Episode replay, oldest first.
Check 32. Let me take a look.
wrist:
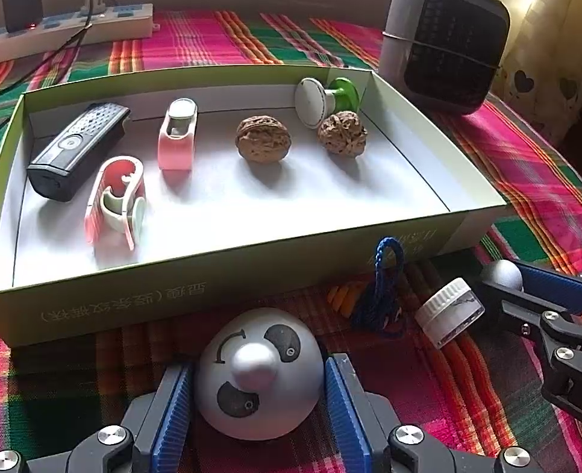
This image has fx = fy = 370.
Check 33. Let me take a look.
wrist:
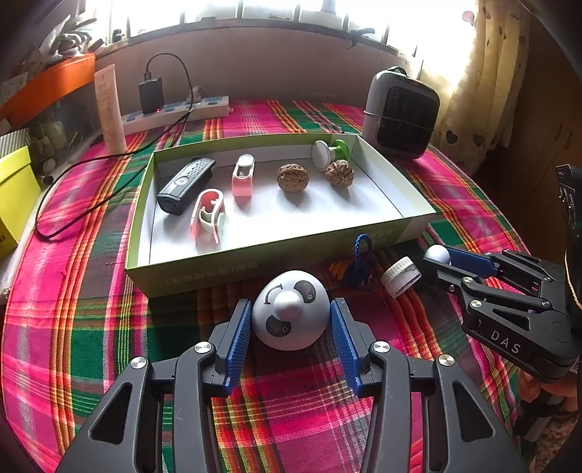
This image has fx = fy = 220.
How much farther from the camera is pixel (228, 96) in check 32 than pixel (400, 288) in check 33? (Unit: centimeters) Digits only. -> 8.8
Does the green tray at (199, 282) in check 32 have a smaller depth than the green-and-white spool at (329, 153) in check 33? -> Yes
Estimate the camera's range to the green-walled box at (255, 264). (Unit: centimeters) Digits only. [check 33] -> 13.5
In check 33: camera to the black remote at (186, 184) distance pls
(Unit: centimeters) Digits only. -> 16.9
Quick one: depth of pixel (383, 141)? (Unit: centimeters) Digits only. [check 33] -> 27.8
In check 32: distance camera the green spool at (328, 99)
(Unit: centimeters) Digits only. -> 22.8
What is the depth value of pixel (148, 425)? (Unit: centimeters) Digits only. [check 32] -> 7.6
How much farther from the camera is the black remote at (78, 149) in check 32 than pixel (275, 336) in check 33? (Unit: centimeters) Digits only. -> 4.6
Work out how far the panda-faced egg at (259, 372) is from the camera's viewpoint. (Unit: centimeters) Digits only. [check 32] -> 10.3
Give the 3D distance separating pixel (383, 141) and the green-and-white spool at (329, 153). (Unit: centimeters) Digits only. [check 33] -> 11.7
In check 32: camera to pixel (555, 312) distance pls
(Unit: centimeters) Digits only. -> 12.5
